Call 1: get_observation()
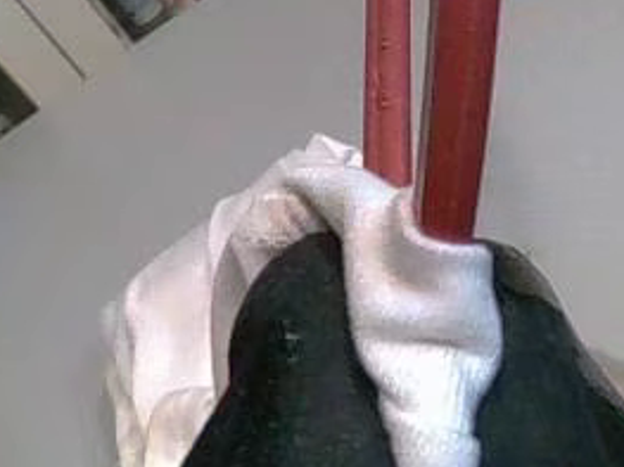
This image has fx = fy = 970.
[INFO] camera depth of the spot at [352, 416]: 6 centimetres
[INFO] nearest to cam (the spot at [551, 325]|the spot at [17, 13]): the spot at [551, 325]
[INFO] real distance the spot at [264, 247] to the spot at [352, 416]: 3 centimetres
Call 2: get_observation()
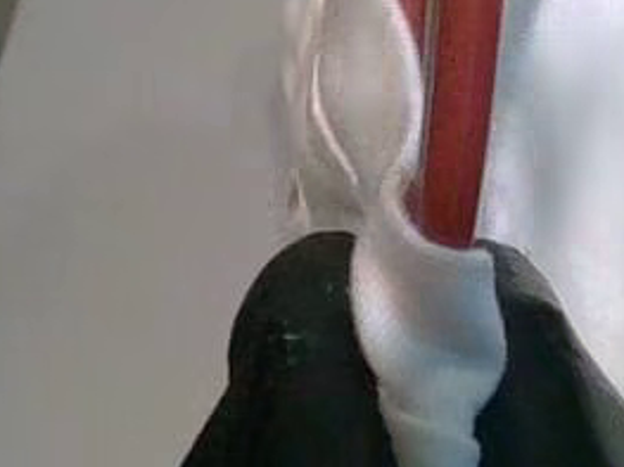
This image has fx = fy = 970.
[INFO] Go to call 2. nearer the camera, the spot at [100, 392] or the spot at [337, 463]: the spot at [337, 463]
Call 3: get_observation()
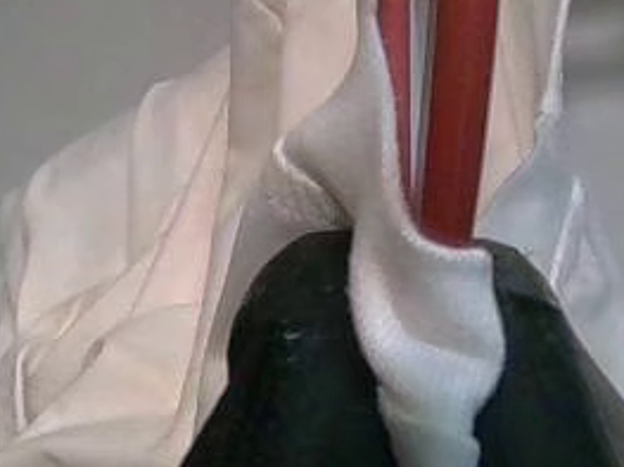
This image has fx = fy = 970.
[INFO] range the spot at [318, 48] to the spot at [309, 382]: 6 centimetres
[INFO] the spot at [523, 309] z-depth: 7 centimetres
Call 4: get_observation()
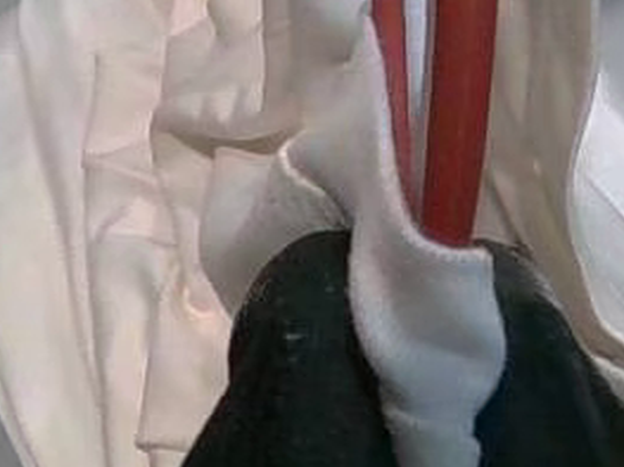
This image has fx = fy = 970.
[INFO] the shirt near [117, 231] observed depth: 30 centimetres
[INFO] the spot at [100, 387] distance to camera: 28 centimetres
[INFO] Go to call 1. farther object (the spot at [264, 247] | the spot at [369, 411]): the spot at [264, 247]
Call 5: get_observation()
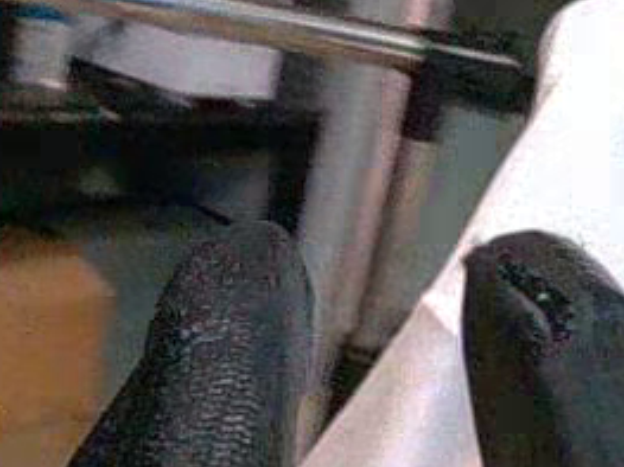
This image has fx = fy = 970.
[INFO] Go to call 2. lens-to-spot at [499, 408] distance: 6 centimetres
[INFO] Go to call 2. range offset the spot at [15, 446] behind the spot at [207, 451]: 31 centimetres
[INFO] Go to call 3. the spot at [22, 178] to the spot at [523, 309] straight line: 43 centimetres
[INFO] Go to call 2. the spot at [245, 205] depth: 39 centimetres
